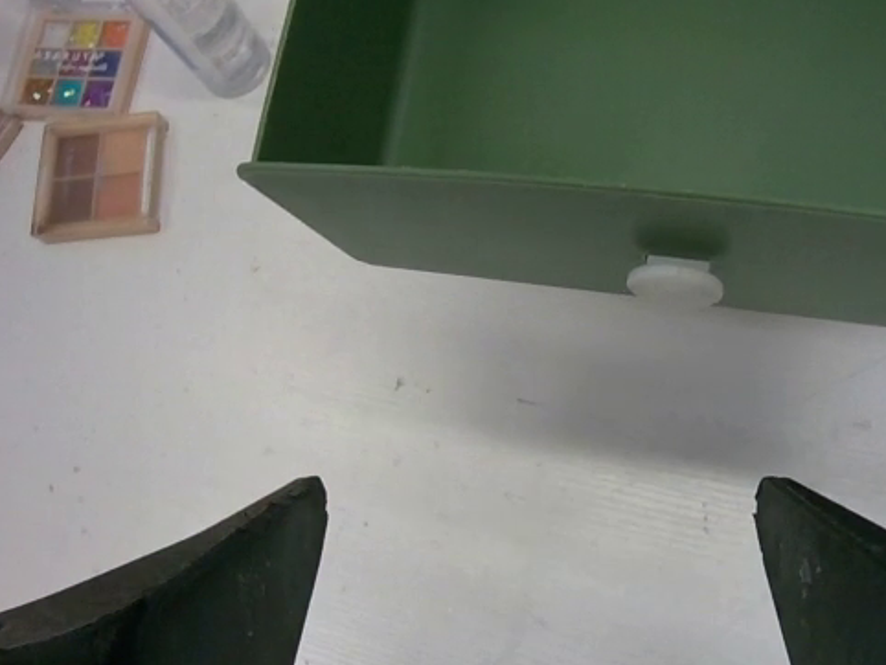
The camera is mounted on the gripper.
A hand reaching in from which edge of the photo is less likely to knock the green drawer near 874,125, left or right?
Left
I want a half-size crop that excludes the rainbow palette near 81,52. Which half do I discard, left or right?
Left
Which of left or right would make the claim 'the rainbow palette isn't on the gripper's ___' the truth, judging by the camera view?
Right
